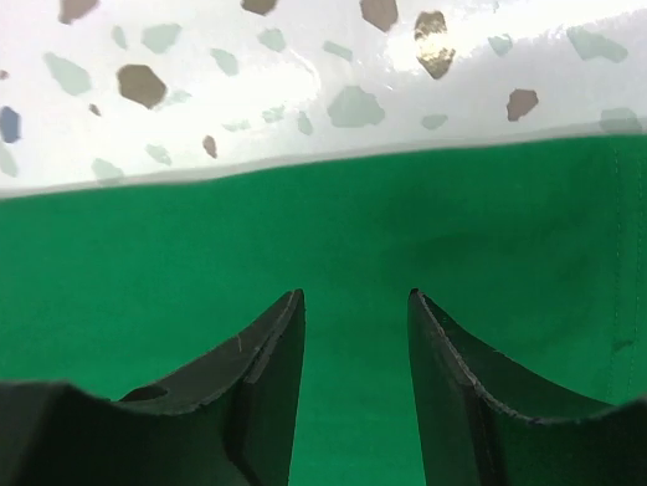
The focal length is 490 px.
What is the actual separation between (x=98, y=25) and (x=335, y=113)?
9.9 centimetres

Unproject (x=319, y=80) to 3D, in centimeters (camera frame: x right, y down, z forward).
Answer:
(-0.1, -5.7, 17.0)

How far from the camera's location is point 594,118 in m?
0.147

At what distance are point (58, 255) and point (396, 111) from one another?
16.6cm

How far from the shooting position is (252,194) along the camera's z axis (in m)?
0.189

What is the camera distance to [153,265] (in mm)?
212

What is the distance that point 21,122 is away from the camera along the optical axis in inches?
8.49

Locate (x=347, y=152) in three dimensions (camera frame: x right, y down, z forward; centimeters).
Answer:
(0.9, -3.3, 17.6)

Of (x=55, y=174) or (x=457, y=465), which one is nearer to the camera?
(x=457, y=465)

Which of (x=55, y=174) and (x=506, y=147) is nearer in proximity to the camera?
(x=506, y=147)

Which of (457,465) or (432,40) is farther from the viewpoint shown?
(432,40)

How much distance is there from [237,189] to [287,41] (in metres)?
0.057

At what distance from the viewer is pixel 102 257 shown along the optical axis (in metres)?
0.221

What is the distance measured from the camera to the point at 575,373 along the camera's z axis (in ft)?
0.530

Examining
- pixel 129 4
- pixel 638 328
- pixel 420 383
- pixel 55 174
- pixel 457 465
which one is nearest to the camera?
pixel 457 465

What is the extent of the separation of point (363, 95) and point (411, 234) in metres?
0.051

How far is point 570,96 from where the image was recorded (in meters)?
0.147

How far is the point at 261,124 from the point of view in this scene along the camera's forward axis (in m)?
0.182

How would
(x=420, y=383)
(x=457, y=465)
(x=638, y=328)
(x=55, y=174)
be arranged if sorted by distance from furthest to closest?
(x=55, y=174) → (x=638, y=328) → (x=420, y=383) → (x=457, y=465)

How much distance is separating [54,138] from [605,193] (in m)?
0.214

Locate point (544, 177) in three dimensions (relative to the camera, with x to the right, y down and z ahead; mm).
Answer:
(70, -21, 149)

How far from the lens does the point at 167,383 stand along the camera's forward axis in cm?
8.1

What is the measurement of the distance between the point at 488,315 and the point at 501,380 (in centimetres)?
9.4
